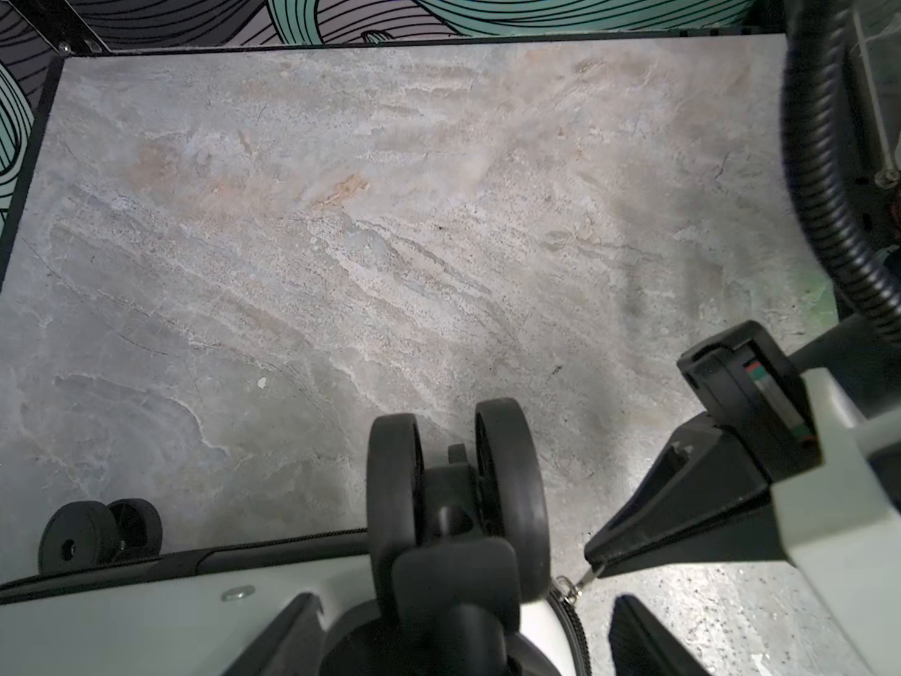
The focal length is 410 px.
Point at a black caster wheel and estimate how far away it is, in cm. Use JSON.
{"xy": [392, 518], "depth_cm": 11.5}
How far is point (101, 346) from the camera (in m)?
0.351
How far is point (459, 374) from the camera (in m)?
0.325
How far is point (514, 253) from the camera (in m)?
0.344
